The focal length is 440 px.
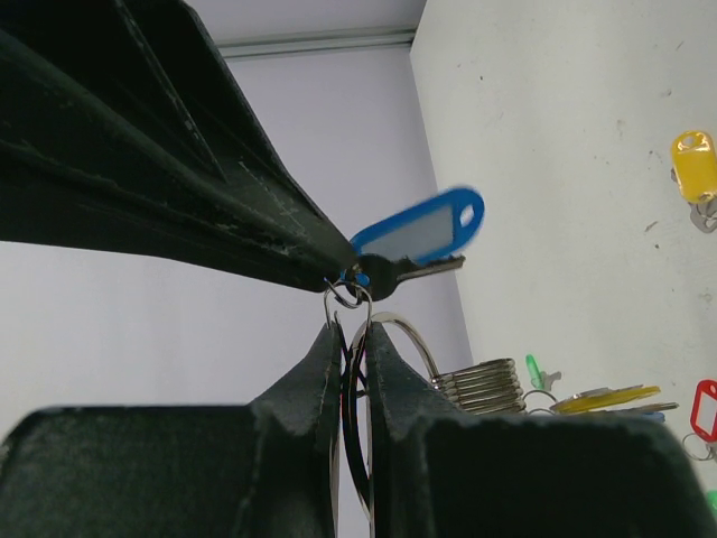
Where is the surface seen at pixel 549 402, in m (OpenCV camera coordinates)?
(0.236, 0.161, 0.542)

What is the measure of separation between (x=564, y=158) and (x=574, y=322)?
0.561ft

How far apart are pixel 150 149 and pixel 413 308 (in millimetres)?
758

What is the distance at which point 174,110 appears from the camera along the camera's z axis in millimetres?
91

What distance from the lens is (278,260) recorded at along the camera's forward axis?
0.321ft

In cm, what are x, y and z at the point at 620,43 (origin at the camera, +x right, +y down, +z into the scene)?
(20.8, -18.3, 34.6)

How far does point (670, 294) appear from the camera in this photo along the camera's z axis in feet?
1.101

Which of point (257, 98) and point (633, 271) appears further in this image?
point (257, 98)

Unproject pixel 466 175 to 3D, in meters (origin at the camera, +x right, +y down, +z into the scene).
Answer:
(0.168, -0.153, 0.684)

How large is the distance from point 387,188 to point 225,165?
2.519 ft

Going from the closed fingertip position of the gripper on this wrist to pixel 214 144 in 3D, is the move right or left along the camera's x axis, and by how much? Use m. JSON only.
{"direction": "left", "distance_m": 0.034}

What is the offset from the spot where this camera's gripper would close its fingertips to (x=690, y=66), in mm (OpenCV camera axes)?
(222, -156, 142)

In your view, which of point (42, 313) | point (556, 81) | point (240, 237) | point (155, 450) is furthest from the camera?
point (42, 313)

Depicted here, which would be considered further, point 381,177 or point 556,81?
point 381,177

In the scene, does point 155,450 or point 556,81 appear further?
point 556,81

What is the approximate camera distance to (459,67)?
646mm

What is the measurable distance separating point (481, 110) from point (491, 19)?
111 mm

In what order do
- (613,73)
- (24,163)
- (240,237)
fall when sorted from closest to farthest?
1. (24,163)
2. (240,237)
3. (613,73)

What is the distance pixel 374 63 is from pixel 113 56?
0.888 m

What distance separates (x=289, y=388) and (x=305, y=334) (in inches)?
28.06

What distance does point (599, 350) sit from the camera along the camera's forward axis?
0.430 meters

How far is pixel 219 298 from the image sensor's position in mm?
786

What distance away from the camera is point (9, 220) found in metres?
0.075

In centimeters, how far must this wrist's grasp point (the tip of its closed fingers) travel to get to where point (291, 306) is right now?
65.9

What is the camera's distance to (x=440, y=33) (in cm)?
69.6

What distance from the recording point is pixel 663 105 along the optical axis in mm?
315

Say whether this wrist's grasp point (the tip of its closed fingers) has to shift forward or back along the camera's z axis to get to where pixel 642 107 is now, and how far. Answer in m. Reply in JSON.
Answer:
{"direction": "forward", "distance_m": 0.185}
